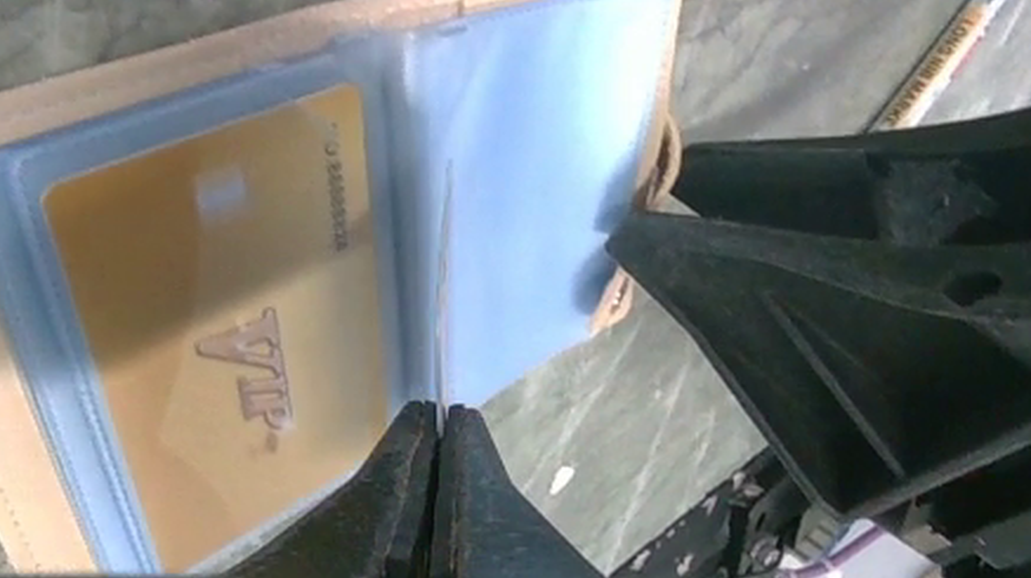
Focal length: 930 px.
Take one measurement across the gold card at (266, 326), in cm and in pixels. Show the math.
Actual span ≈ 5.4 cm
Edge pixels: (99, 379), (378, 291)
Span in pixels = √((378 − 99)² + (379 − 291)²) = 293 px
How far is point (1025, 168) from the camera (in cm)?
18.0
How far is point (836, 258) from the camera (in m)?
0.174
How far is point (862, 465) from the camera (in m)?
0.197
